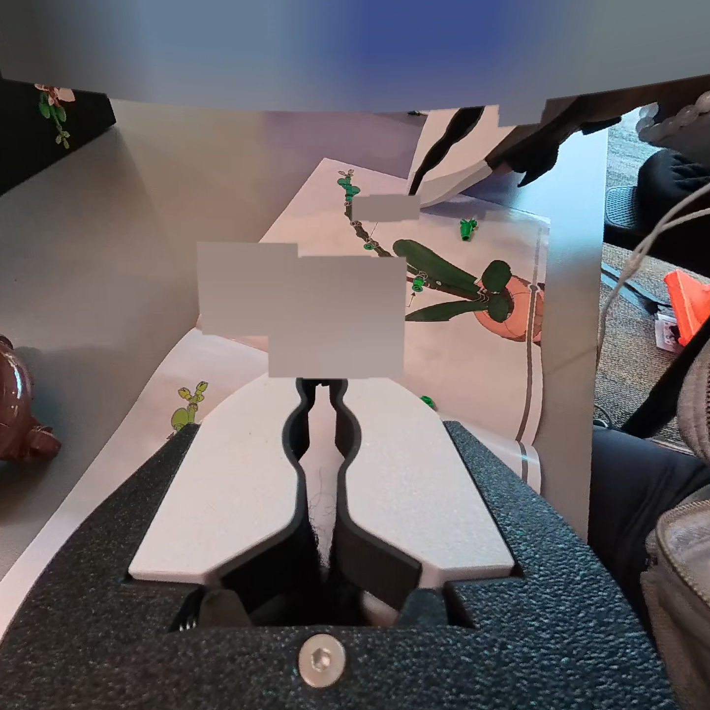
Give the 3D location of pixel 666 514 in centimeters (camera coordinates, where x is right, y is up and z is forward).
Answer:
(17.1, -9.1, 23.0)

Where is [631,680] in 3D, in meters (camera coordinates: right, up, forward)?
(0.035, -0.042, 0.051)

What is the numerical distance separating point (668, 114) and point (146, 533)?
1.225 feet

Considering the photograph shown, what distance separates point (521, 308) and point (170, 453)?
0.720 ft

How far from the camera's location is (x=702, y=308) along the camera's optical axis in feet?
4.021

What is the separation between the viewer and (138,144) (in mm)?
302

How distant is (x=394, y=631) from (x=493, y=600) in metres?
0.018

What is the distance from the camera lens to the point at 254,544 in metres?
0.064

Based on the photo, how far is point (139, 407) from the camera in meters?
0.170

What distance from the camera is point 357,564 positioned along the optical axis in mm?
70

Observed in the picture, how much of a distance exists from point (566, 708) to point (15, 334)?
0.801 feet

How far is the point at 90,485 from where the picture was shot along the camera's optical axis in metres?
0.146

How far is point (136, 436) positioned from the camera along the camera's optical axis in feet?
0.531

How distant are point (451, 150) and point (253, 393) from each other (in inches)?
9.05

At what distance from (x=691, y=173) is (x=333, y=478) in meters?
0.374

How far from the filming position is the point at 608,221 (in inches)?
13.13

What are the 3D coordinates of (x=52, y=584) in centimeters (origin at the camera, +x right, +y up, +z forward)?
(-4.8, -3.7, 5.6)

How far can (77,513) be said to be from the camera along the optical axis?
0.139 m
